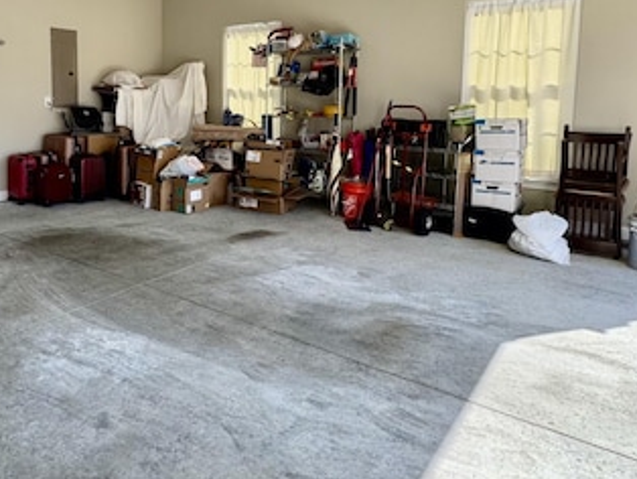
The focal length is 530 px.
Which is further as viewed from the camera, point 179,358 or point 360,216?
point 360,216

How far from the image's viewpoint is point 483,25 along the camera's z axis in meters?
5.78

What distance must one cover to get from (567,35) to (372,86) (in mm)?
1959

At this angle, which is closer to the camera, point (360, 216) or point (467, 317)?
point (467, 317)

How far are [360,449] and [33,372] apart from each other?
1518mm

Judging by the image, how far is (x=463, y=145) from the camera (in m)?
5.69

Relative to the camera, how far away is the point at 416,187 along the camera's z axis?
5.80 m

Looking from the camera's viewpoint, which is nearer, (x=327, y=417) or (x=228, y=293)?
(x=327, y=417)

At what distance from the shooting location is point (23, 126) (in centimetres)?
605

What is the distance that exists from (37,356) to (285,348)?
1.30 m

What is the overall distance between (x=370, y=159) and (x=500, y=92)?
4.83 feet

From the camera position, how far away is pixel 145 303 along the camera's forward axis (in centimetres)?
341

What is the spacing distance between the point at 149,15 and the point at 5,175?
340cm

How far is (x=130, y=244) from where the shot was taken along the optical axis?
466 centimetres

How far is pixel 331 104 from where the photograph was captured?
22.0ft

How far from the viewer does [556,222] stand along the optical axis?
513cm

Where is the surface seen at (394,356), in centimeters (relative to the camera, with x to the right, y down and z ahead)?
(34, 57, 305)

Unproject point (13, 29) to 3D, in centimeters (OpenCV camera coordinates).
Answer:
(-377, -259, 559)

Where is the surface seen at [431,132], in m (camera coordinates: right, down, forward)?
(1.14, -1.20, 5.99)

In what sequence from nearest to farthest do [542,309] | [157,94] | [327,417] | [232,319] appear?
1. [327,417]
2. [232,319]
3. [542,309]
4. [157,94]

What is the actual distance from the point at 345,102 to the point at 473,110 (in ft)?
4.94

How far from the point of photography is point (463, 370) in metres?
2.99

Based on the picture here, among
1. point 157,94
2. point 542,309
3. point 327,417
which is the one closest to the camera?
point 327,417
